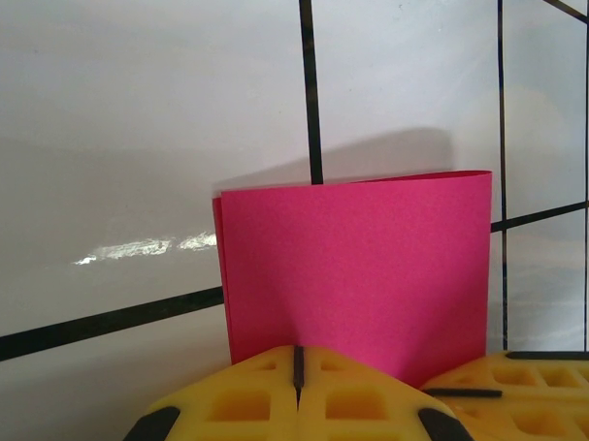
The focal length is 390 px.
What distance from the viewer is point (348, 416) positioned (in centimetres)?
7.3

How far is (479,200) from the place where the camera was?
114 mm

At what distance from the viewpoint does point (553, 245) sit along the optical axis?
19.2 centimetres

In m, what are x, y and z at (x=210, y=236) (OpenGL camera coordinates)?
(-0.018, -0.004, -0.081)

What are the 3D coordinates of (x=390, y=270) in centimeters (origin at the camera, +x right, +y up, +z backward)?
(2.6, -1.4, -10.3)

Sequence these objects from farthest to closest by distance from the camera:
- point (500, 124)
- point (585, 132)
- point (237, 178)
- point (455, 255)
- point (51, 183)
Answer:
point (585, 132) → point (500, 124) → point (455, 255) → point (237, 178) → point (51, 183)

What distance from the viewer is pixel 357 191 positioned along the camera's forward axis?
9.4cm

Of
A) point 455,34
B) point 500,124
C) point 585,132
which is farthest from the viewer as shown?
point 585,132

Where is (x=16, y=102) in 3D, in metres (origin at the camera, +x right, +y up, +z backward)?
(-0.045, 0.019, -0.061)

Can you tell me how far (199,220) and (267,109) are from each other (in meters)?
0.030

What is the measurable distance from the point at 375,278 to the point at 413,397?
3.8 cm

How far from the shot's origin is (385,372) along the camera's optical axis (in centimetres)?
10.7

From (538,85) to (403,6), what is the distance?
3.84 inches

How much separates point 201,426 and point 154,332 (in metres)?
0.023

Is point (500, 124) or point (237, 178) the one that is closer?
point (237, 178)

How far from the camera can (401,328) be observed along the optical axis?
107 millimetres

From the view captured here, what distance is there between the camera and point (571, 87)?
0.199 metres

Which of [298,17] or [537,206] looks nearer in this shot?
[298,17]

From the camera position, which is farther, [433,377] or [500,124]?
[500,124]

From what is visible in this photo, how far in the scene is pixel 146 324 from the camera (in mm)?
74

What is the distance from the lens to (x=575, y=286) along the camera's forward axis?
0.700ft

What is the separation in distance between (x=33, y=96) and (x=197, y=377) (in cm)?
6.1

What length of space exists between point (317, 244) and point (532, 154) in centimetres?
13.6
